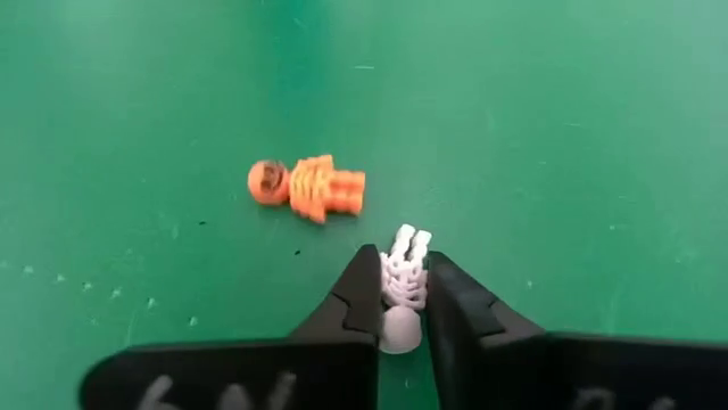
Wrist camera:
**Compute the norm of the vector from the point at (358,297) to the point at (398,295). Use centimeters.**
2.3 cm

**Where along the depth axis is the point at (398,295), counting from the camera (centimeters)?**
9.5 cm

**Can you tell how far the point at (248,325) is from the camera (centimeters)?**
9.8 cm

**What distance is the point at (391,300) from the camera at (centimeters)?**
9.6 cm

**Depth ordering question: the point at (358,297) in front of the point at (412,281) relative to the camera? Answer yes or no.**
yes

**What's the distance to the point at (443,371) from the camera position (centimeters)?**
8.0 cm

